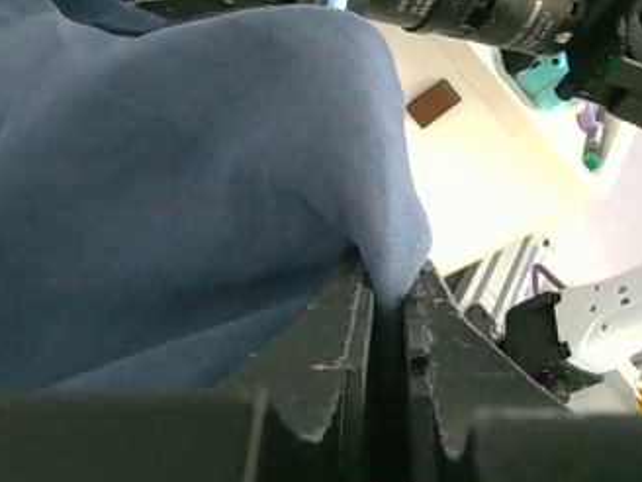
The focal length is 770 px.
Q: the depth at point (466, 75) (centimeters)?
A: 51.4
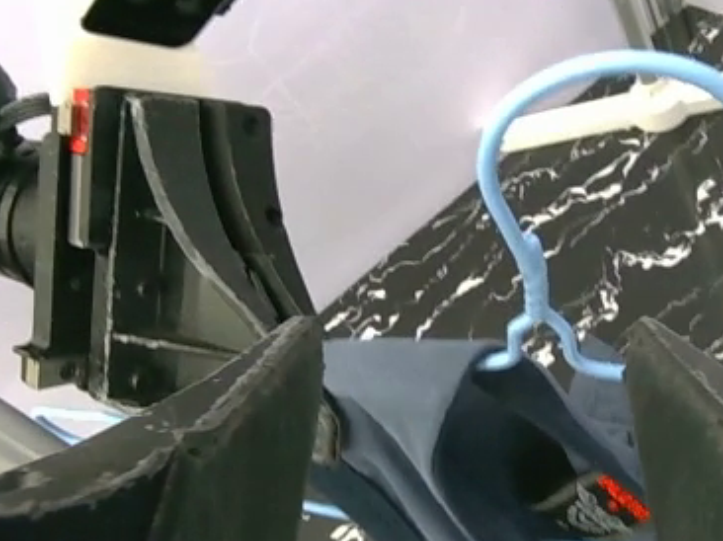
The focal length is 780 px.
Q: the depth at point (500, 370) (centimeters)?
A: 20.7
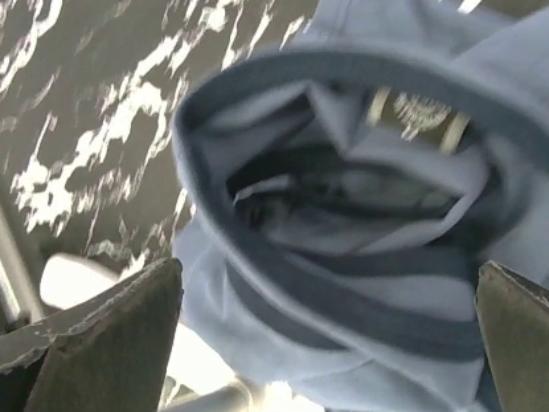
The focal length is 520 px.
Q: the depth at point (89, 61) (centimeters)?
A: 43.5
